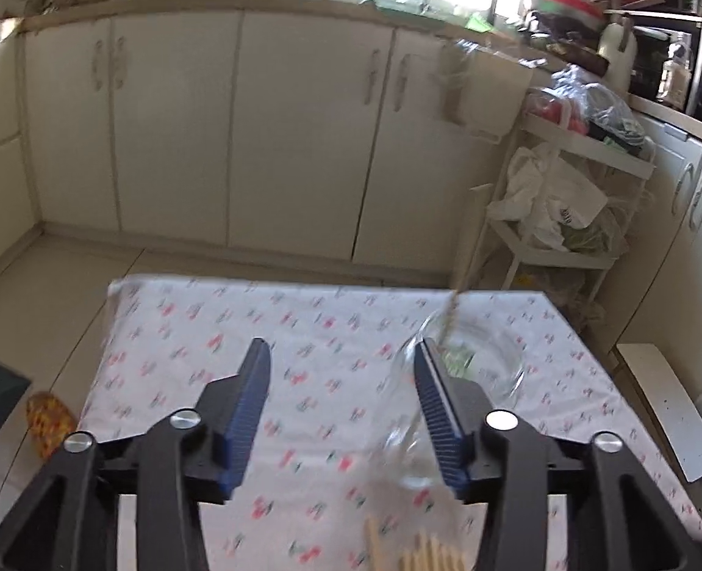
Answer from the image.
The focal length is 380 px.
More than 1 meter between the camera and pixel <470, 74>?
no
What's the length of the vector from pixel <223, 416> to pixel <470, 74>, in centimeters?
~82.9 centimeters
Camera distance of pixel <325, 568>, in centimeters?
~18.7 centimeters
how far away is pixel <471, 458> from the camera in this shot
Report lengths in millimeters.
~72 millimeters
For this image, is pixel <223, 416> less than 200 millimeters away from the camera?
yes
